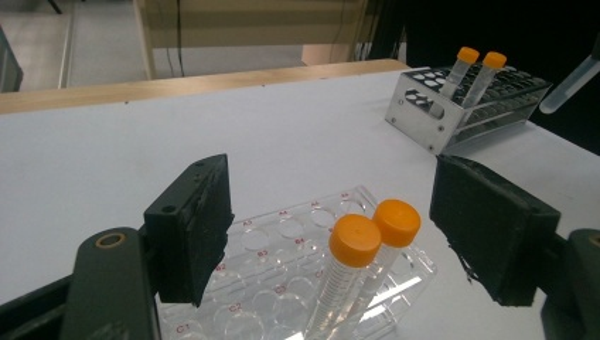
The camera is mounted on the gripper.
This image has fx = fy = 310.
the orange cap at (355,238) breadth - 2.0 cm
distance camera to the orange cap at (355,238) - 12.6 cm
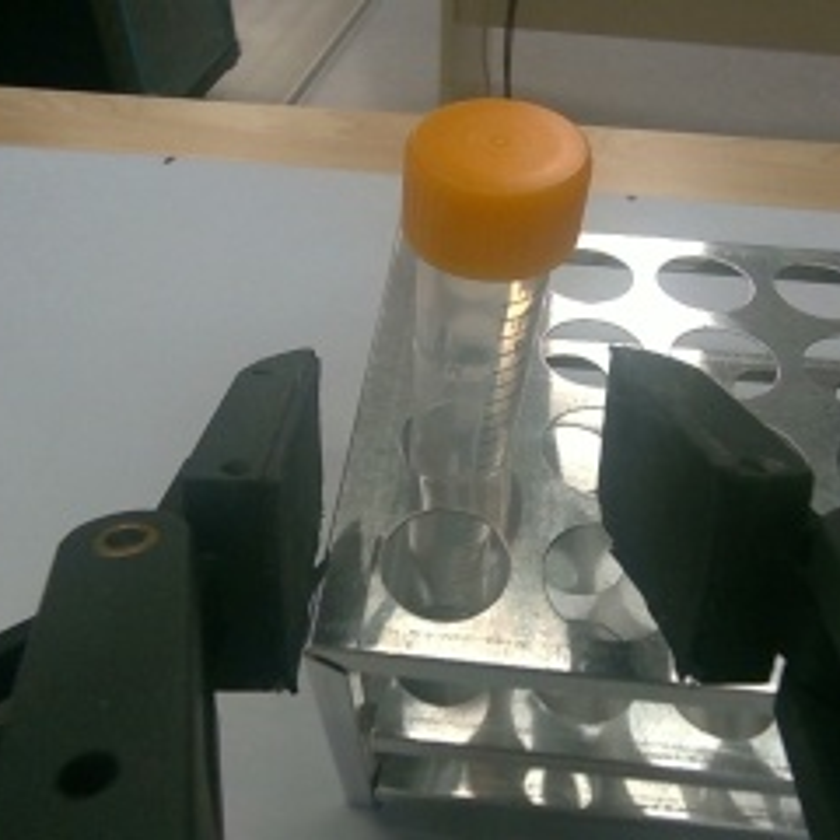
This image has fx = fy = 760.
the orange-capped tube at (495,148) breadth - 2.0 cm
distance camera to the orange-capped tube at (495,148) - 8.1 cm
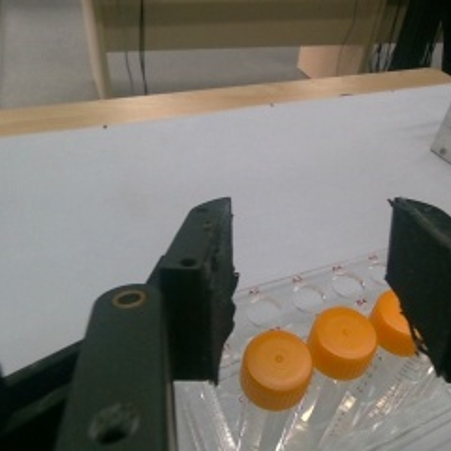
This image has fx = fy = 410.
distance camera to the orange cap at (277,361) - 11.8 cm
